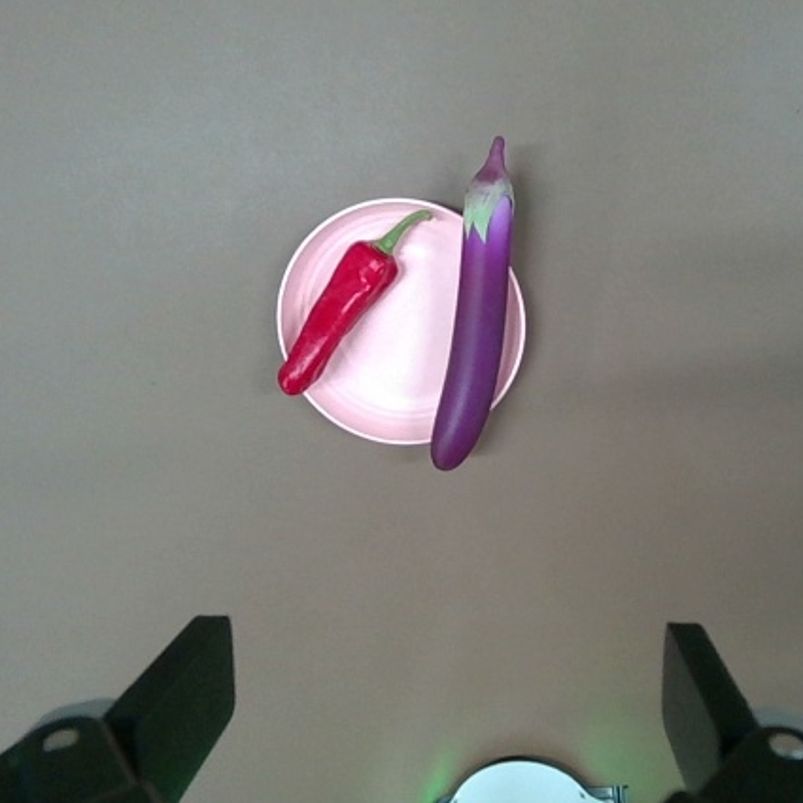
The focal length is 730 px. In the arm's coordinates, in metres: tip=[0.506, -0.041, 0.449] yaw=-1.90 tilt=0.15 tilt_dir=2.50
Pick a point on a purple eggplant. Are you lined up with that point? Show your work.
Purple eggplant: at (473, 333)
Going straight down, the gripper lands at: (506, 345)
Gap right in the picture ~ -0.023 m
Gap up in the picture ~ 0.018 m
Picture right, in the arm's axes = (cos(yaw), sin(yaw)) = (cos(-1.90), sin(-1.90)) = (-0.323, -0.946)
Picture up, in the arm's axes = (-sin(yaw), cos(yaw)) = (0.946, -0.323)
Move = gap right * picture right + gap up * picture up = -0.023 * (-0.323, -0.946) + 0.018 * (0.946, -0.323) = (0.024, 0.016) m
Target = tip + move = (0.506, -0.041) + (0.024, 0.016) = (0.530, -0.025) m
Length of the move = sqrt(0.024**2 + 0.016**2) = 0.029 m
Lined up (within 0.02 m)? 0.029 >= 0.02, so no
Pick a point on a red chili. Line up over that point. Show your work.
Red chili: at (341, 310)
Going straight down, the gripper lands at: (506, 345)
Gap right in the picture ~ -0.127 m
Gap up in the picture ~ 0.033 m
Picture right, in the arm's axes = (cos(yaw), sin(yaw)) = (cos(-1.90), sin(-1.90)) = (-0.323, -0.946)
Picture up, in the arm's axes = (-sin(yaw), cos(yaw)) = (0.946, -0.323)
Move = gap right * picture right + gap up * picture up = -0.127 * (-0.323, -0.946) + 0.033 * (0.946, -0.323) = (0.072, 0.109) m
Target = tip + move = (0.506, -0.041) + (0.072, 0.109) = (0.578, 0.068) m
Length of the move = sqrt(0.072**2 + 0.109**2) = 0.131 m
Lined up before the move (within 0.02 m)? 0.131 >= 0.02, so no
